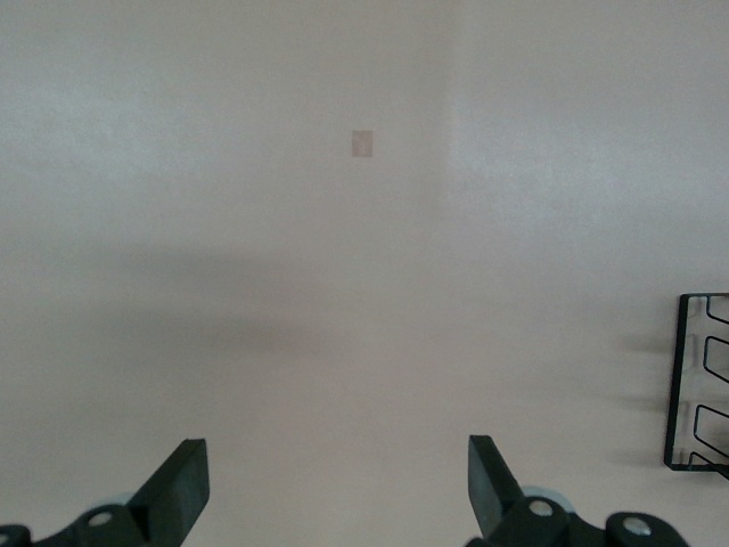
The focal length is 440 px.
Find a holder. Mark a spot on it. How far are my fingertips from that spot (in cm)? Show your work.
Where the fingertips would meet: at (340, 445), depth ≈ 16.4 cm
Holder: at (696, 382), depth ≈ 54.6 cm
Ahead = object depth − fingertip depth = 54.6 − 16.4 = 38.2 cm
Right of the fingertips ≈ 42.0 cm
Down from the fingertips ≈ 6.7 cm
Straight-line distance = √(ahead² + right² + down²) = √(38.2² + 42.0² + 6.7²) = 57.2 cm
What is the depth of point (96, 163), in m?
0.515
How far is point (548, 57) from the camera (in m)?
0.491
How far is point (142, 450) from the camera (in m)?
0.569
